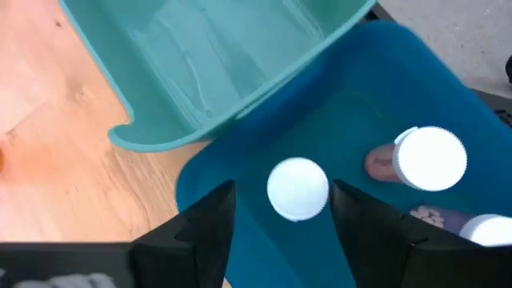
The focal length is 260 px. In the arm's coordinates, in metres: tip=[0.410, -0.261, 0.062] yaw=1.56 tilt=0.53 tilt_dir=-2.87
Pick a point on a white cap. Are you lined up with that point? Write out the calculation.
White cap: at (298, 184)
Spot straight below the gripper: (281, 189)
Gap right in the picture: about 0.007 m
Gap up in the picture: about 0.002 m
Picture right, in the arm's axes = (cos(yaw), sin(yaw)) = (cos(1.56), sin(1.56)) = (0.011, 1.000)
Picture up, in the arm's axes = (-sin(yaw), cos(yaw)) = (-1.000, 0.011)
Move = gap right * picture right + gap up * picture up = 0.007 * (0.011, 1.000) + 0.002 * (-1.000, 0.011) = (-0.002, 0.007) m
Goal = tip + move = (0.410, -0.261) + (-0.002, 0.007) = (0.408, -0.254) m
Length of the move = sqrt((-0.002)^2 + 0.007^2) = 0.007 m
Lined up (within 0.02 m)? 0.007 < 0.02, so yes
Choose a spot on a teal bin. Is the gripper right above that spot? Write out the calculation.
Teal bin: at (196, 57)
Spot straight below the gripper: (281, 189)
Gap right in the picture: about -0.065 m
Gap up in the picture: about 0.093 m
Picture right, in the arm's axes = (cos(yaw), sin(yaw)) = (cos(1.56), sin(1.56)) = (0.011, 1.000)
Picture up, in the arm's axes = (-sin(yaw), cos(yaw)) = (-1.000, 0.011)
Move = gap right * picture right + gap up * picture up = -0.065 * (0.011, 1.000) + 0.093 * (-1.000, 0.011) = (-0.094, -0.064) m
Goal = tip + move = (0.410, -0.261) + (-0.094, -0.064) = (0.316, -0.325) m
Length of the move = sqrt((-0.094)^2 + (-0.064)^2) = 0.114 m
Lined up (within 0.02 m)? 0.114 >= 0.02, so no
